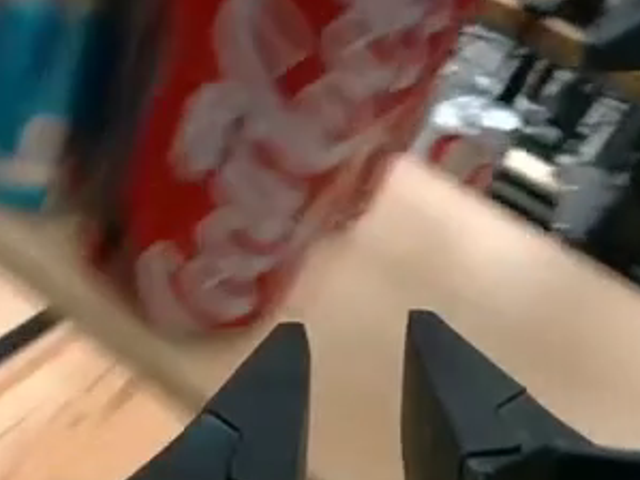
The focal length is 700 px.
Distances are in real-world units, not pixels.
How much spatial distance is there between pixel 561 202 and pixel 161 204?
0.60 meters

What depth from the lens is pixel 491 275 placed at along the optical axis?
0.926 ft

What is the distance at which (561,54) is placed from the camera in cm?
157.7

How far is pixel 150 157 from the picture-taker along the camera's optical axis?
6.64 inches

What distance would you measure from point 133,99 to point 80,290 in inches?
2.19

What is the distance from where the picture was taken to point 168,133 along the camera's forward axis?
16.3 centimetres

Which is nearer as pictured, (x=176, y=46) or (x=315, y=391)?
(x=176, y=46)

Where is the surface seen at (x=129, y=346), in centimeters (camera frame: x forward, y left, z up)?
(18.2, 5.1, -2.8)

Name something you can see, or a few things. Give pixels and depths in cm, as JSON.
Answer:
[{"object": "red can", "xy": [296, 80], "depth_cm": 15.2}]

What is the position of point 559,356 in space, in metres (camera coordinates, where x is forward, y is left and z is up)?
(0.256, -0.085, -0.042)

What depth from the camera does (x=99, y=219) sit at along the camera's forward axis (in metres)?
0.19

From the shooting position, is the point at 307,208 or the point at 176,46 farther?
the point at 307,208

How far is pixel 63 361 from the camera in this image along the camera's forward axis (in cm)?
34.7

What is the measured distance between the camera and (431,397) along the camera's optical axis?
0.267 ft

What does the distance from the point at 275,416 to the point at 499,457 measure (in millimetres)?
22

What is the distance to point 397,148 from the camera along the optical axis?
245 millimetres

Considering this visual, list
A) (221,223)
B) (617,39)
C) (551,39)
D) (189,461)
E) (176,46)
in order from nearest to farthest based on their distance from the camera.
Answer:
(189,461) → (176,46) → (221,223) → (617,39) → (551,39)

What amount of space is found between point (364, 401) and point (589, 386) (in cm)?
9.5
